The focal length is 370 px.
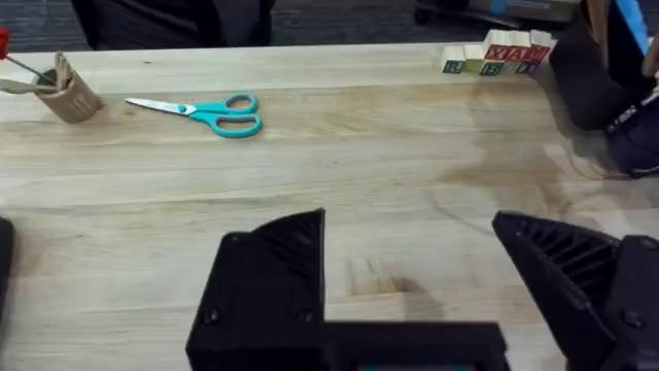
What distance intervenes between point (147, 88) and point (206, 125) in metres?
0.12

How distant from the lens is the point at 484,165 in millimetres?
540

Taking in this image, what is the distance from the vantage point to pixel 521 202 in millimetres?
517

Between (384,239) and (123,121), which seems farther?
(123,121)

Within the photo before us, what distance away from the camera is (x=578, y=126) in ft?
1.75

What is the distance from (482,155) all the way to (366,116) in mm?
179

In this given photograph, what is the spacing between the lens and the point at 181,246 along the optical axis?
18.80 inches

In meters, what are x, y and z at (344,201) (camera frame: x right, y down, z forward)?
(0.024, 0.017, 0.510)

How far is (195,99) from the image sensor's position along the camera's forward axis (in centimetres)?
57.3

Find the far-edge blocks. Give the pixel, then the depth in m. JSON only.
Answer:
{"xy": [496, 56], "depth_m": 0.577}

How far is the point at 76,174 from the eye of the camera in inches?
20.28

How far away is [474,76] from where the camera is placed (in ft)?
1.99

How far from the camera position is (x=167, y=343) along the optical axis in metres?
0.43

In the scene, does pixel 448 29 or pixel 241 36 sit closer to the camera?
pixel 241 36

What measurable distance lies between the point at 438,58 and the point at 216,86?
363mm

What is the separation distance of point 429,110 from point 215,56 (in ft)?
1.16

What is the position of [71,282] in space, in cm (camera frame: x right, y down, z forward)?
(-31.0, 11.4, 45.5)

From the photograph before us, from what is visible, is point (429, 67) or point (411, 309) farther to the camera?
point (429, 67)
